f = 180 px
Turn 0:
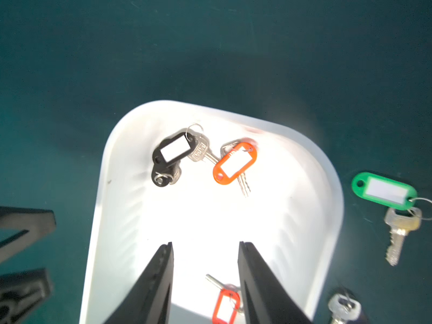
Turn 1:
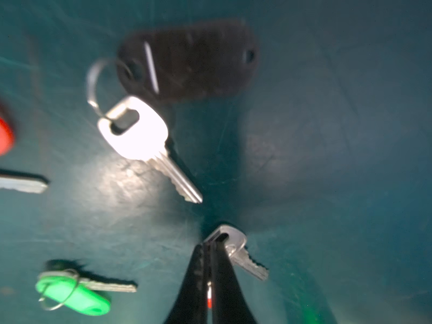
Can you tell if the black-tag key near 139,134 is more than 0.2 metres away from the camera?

no

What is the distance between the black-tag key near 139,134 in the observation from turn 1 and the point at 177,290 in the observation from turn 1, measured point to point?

0.103 metres

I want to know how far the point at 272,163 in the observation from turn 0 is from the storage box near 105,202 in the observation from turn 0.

0.146 metres

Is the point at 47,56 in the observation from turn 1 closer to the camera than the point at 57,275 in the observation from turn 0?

yes

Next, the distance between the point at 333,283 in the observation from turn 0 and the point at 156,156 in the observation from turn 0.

0.209 metres

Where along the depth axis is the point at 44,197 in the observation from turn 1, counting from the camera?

0.081 metres

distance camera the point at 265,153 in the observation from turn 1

0.086 metres

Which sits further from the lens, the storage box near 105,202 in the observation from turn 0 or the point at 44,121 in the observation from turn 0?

the point at 44,121 in the observation from turn 0

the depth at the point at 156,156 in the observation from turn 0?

0.176 metres

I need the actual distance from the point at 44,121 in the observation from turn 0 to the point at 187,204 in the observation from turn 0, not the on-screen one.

0.198 metres

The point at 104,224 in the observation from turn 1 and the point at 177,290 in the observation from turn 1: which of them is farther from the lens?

the point at 177,290 in the observation from turn 1

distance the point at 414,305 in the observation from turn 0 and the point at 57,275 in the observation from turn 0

0.391 metres

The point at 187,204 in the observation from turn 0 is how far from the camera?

0.191 metres

